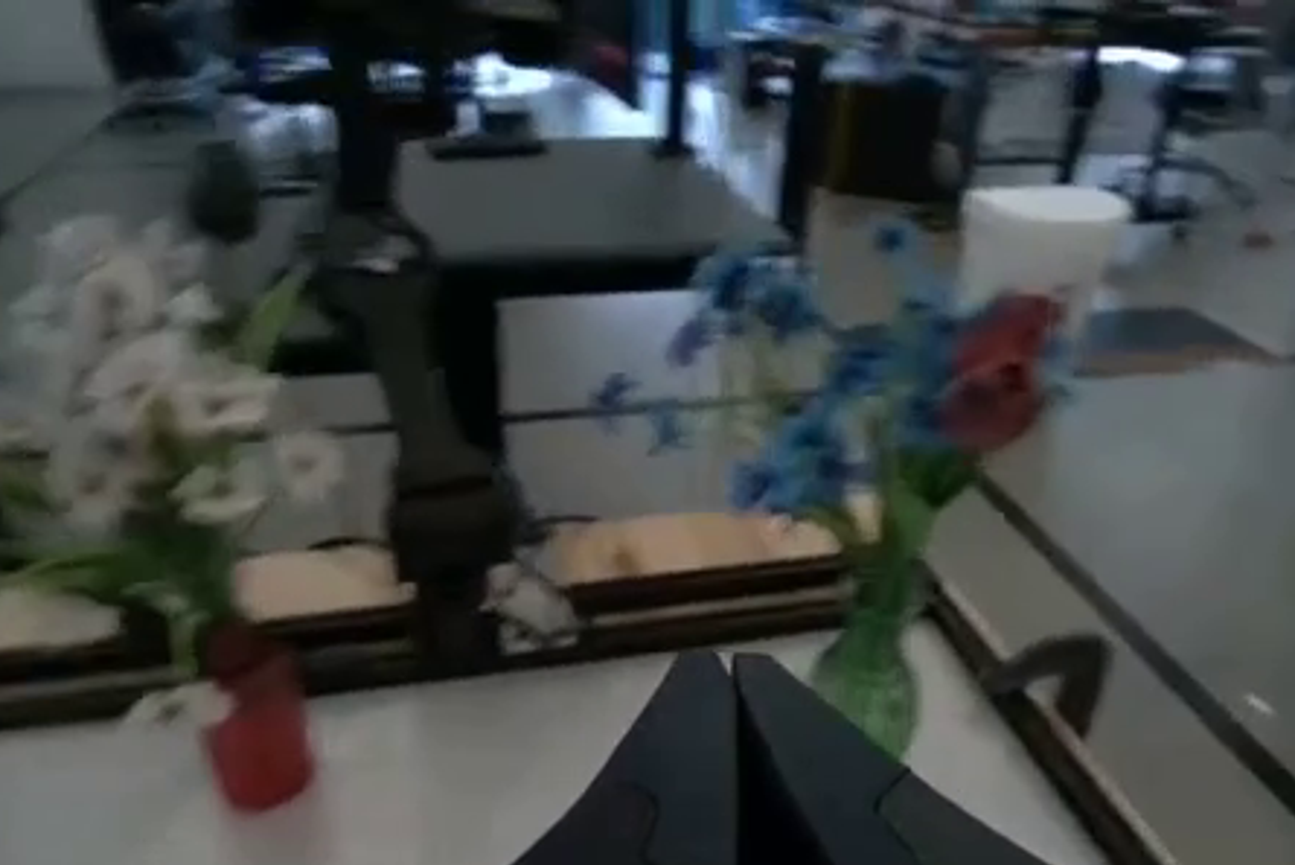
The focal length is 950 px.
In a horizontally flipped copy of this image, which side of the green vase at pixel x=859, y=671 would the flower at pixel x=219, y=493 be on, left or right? Right
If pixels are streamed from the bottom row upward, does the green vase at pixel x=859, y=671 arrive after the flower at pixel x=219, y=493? No
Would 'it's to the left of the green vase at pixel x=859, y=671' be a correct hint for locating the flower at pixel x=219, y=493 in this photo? Yes
